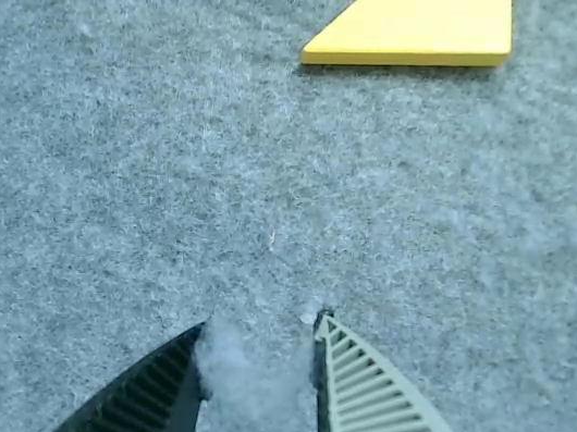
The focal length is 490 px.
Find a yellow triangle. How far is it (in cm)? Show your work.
Pixel: (416, 33)
Opposite edges: (318, 33), (512, 33)
Size in pixels = 512 − 318 = 194 px
True size ≈ 6.2 cm
Depth = focal length × true size ÷ size in pixels = 490 × 6.2 ÷ 194 = 15.7 cm
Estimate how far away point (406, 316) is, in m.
0.16
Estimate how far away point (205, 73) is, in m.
0.18
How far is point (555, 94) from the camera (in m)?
0.17
